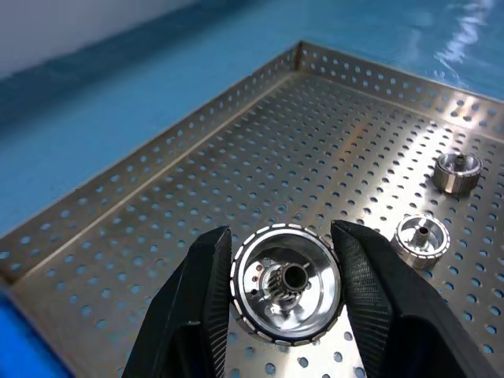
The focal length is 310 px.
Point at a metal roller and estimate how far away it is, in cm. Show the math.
Position in the image: (457, 171)
Opposite edges: (452, 193), (462, 154)
Size in the image = √((462 - 452)² + (193 - 154)²) = 40 px
Actual size ≈ 3.7 cm
Distance from the camera = focal length × actual size / size in the image = 310 × 3.7 / 40 = 28.7 cm
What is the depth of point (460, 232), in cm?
25.4
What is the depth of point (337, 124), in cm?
34.1
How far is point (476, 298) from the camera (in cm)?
22.1
